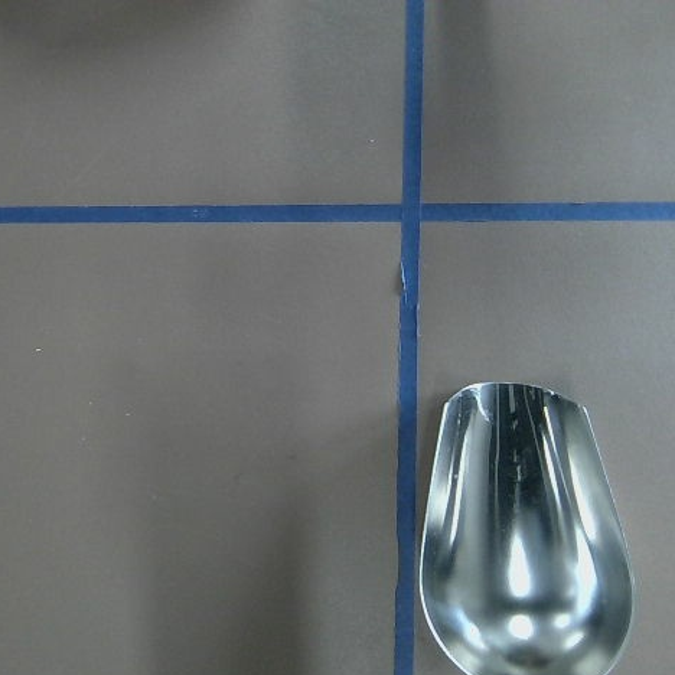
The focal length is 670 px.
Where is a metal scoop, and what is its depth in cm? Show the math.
Position in the image: (527, 584)
Edges: (423, 537), (622, 537)
Apparent span = 622 - 423 = 199 px
Real span: about 9.6 cm
Depth = focal length * real span / apparent span = 670 * 9.6 / 199 = 32.3 cm
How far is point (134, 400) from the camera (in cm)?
38.3
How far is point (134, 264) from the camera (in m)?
0.389
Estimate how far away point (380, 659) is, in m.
0.355
